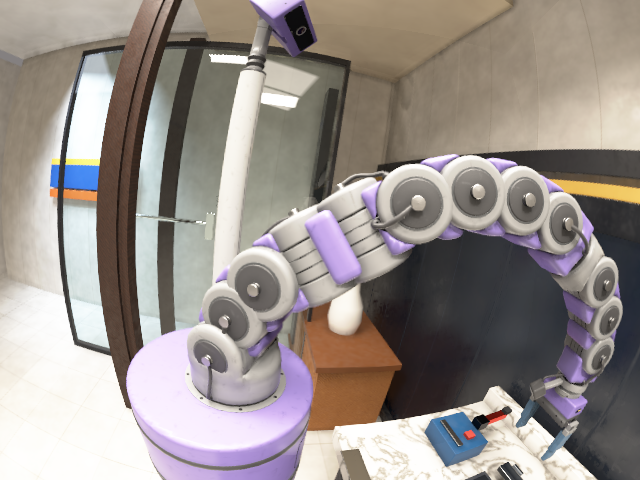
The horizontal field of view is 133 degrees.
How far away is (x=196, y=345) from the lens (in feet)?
1.126

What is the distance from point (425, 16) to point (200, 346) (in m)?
1.785

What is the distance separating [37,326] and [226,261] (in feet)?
8.565

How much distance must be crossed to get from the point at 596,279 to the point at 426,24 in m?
1.656

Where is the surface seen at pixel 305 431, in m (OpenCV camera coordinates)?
(-0.026, 0.347, 0.414)

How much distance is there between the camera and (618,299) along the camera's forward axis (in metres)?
0.226

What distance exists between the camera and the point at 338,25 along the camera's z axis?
55.27 inches

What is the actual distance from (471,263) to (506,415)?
666mm

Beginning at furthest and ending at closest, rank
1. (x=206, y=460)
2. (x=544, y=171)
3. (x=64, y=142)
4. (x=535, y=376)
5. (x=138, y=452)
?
(x=64, y=142) > (x=138, y=452) > (x=544, y=171) > (x=535, y=376) > (x=206, y=460)

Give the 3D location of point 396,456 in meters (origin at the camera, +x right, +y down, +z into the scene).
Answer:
(0.194, 0.550, 0.527)

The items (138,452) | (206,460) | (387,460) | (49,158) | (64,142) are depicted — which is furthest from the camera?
(49,158)

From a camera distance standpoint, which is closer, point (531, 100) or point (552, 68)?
point (552, 68)

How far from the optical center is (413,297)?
1516 mm

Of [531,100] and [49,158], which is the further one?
[49,158]

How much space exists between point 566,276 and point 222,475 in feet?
1.838

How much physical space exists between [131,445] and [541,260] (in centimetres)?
180.2

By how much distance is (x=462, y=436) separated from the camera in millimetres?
523

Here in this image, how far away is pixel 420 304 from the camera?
1432 millimetres

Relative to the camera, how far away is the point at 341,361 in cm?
133.5

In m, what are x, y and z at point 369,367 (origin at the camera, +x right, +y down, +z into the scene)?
(0.259, 0.666, 1.314)

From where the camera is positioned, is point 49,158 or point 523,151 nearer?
point 523,151

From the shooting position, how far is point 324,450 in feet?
4.067

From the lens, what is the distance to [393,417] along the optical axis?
4.756 feet
